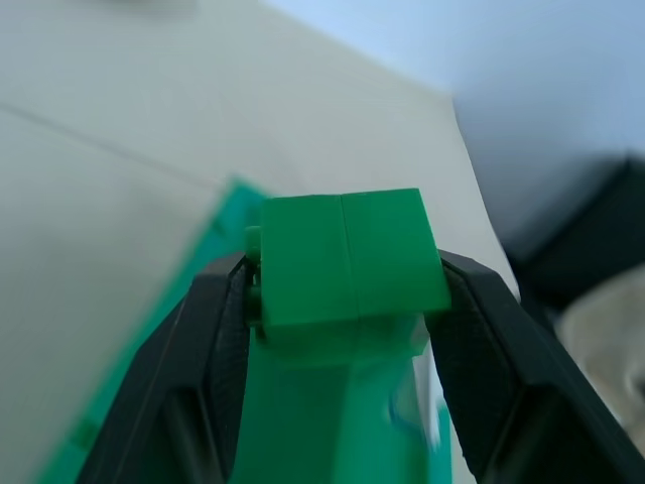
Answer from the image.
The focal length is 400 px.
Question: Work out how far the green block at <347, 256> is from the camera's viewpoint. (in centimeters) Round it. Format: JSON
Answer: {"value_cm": 9}

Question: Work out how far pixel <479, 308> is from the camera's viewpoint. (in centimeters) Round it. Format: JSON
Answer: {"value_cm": 7}

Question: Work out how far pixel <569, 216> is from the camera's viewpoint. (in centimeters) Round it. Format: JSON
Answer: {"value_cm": 83}

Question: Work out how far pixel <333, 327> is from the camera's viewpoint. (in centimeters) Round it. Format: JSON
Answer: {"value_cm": 8}

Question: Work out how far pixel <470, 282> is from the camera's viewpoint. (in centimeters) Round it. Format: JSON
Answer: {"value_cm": 8}

